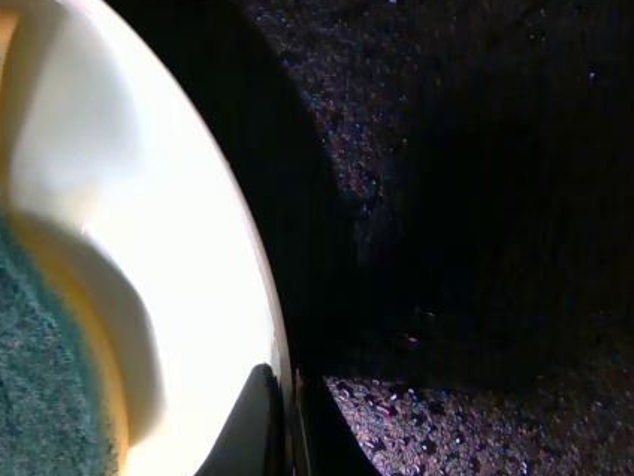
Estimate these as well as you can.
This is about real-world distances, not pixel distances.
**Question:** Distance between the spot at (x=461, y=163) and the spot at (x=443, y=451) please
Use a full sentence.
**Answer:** A string stretched from the spot at (x=461, y=163) to the spot at (x=443, y=451) would measure 5.8 cm.

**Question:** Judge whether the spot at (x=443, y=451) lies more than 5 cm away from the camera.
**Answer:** yep

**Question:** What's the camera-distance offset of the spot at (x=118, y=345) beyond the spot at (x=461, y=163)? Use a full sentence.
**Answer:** From the viewpoint, the spot at (x=118, y=345) is farther than the spot at (x=461, y=163) by approximately 2.4 cm.

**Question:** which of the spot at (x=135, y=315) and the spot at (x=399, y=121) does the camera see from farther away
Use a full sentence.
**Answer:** Of the spot at (x=135, y=315) and the spot at (x=399, y=121), the more remote from the camera is the spot at (x=135, y=315).

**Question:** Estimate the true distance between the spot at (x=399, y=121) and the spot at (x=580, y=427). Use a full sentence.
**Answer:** The real-world distance between the spot at (x=399, y=121) and the spot at (x=580, y=427) is approximately 6.7 cm.

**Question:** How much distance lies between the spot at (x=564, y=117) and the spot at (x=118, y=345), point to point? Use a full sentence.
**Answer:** distance from the spot at (x=564, y=117) to the spot at (x=118, y=345) is roughly 10.6 cm

